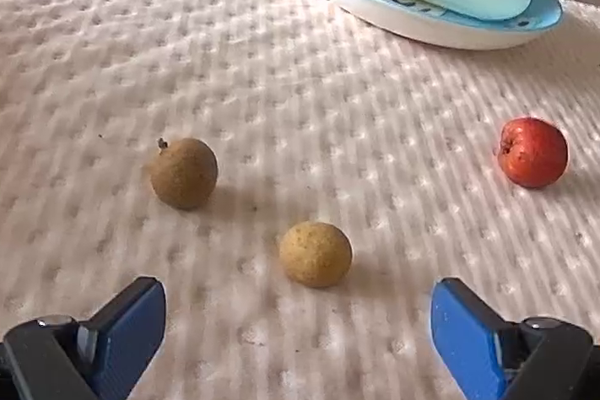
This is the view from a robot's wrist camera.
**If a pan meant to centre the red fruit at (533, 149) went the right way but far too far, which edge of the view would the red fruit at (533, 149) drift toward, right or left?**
Left

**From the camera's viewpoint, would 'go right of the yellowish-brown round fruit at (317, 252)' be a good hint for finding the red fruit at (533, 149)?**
Yes

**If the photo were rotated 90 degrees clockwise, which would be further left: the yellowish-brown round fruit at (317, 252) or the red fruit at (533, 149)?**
The yellowish-brown round fruit

